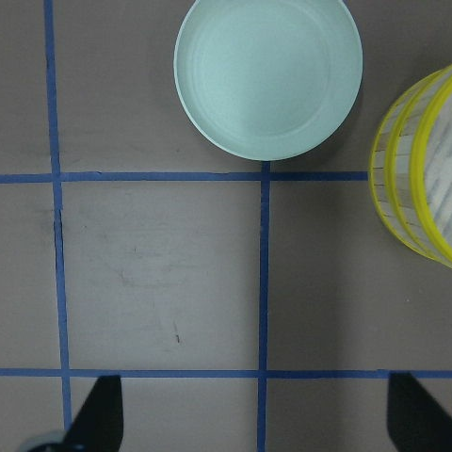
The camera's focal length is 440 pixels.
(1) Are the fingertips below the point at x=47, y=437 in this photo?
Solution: no
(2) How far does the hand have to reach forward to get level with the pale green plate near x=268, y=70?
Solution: 0.341 m
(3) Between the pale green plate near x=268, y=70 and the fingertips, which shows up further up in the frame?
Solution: the pale green plate near x=268, y=70
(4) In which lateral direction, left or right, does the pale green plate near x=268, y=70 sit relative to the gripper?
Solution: right
